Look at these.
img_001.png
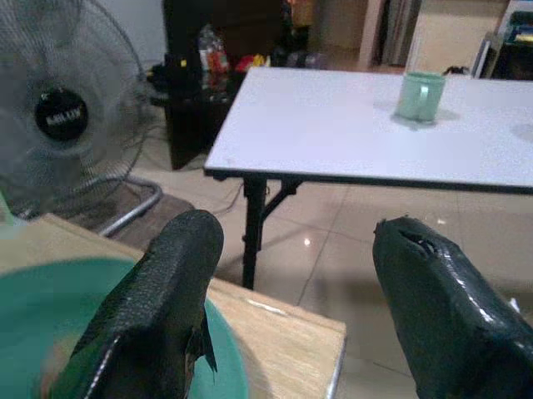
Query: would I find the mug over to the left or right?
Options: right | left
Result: right
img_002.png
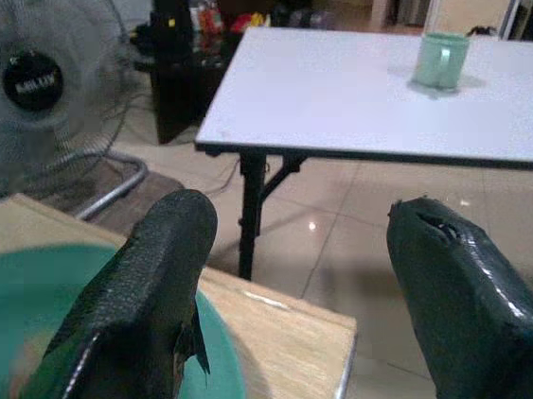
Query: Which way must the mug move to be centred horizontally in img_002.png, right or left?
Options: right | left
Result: left
